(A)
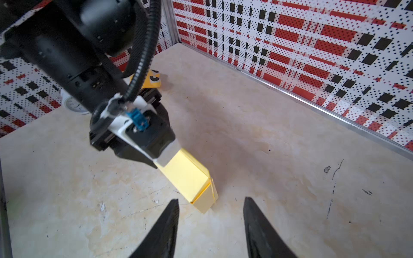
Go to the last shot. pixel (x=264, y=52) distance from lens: 50.6 centimetres
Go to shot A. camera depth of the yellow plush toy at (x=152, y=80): 46.7 centimetres
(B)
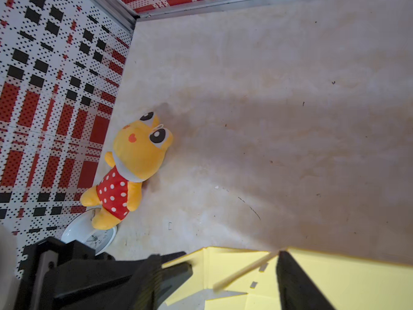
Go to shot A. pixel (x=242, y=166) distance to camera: 34.7 centimetres
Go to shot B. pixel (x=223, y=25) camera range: 39.6 centimetres
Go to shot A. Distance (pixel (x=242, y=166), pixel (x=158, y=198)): 20.3 centimetres
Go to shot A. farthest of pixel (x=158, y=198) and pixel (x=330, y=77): pixel (x=330, y=77)
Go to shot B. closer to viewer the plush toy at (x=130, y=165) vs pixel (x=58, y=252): pixel (x=58, y=252)
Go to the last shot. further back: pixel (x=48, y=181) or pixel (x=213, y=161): pixel (x=48, y=181)
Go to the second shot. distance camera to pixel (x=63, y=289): 12.9 centimetres
